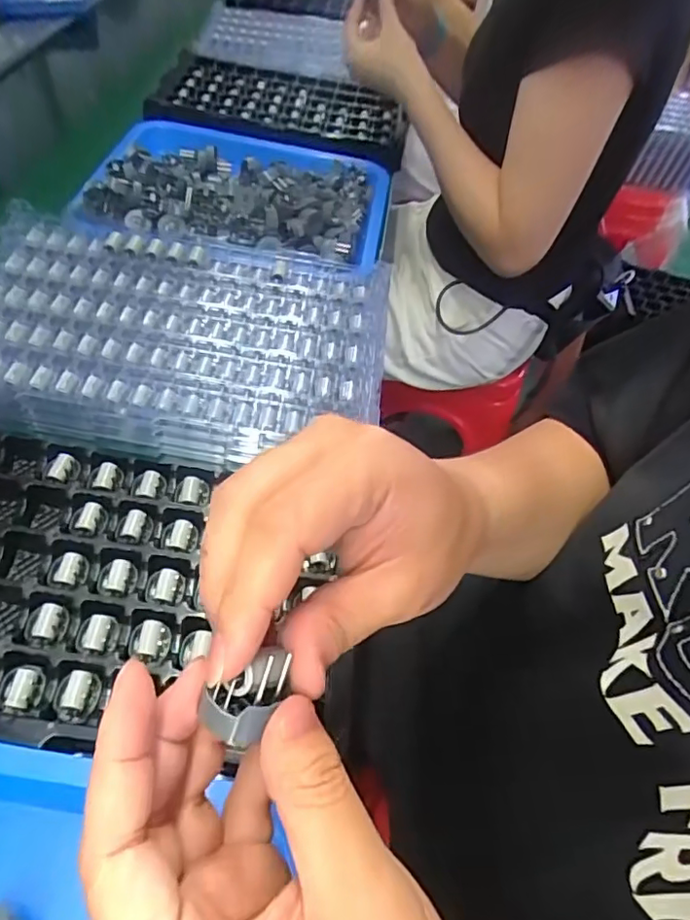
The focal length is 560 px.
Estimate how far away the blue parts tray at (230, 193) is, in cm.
62.8
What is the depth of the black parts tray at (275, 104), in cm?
80.4
